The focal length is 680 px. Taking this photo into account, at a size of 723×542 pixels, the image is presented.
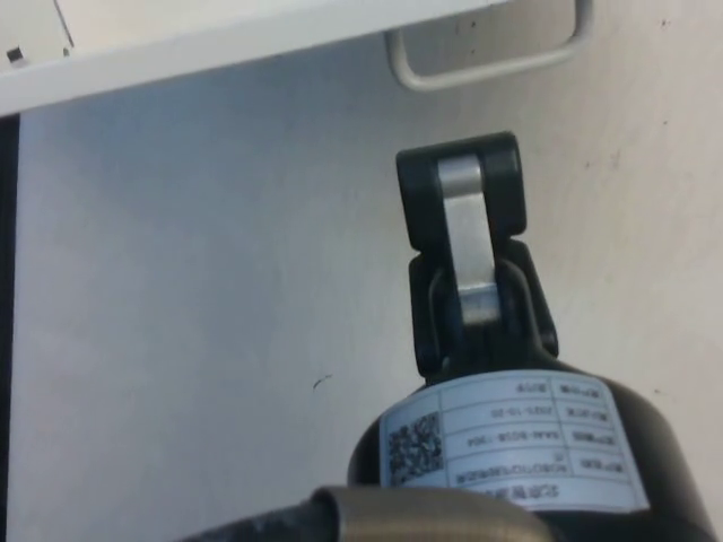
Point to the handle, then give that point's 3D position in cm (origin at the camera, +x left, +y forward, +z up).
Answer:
(487, 73), at (-4.3, 24.2, 7.3)

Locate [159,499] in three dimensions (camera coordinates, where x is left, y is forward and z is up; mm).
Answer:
(150, 509, -159)

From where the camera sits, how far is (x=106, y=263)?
486 mm

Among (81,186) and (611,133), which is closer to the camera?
(611,133)

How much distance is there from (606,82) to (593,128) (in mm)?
28

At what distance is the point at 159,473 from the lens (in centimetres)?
50.6

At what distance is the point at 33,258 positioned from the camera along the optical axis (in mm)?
490

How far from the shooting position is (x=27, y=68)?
203 mm

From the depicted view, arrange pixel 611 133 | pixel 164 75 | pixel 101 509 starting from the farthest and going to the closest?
pixel 101 509, pixel 611 133, pixel 164 75

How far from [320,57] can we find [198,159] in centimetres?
10.7

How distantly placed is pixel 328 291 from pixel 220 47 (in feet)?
0.942

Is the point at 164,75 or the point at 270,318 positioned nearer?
the point at 164,75

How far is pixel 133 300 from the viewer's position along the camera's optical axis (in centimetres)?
48.9

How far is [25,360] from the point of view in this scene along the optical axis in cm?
50.3

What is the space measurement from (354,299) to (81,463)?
23.8 cm

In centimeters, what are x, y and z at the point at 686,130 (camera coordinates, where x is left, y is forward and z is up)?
(-20.4, 43.9, 9.7)

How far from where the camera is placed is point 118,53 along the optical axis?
0.200 m

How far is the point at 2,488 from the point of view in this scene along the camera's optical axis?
20.46 inches
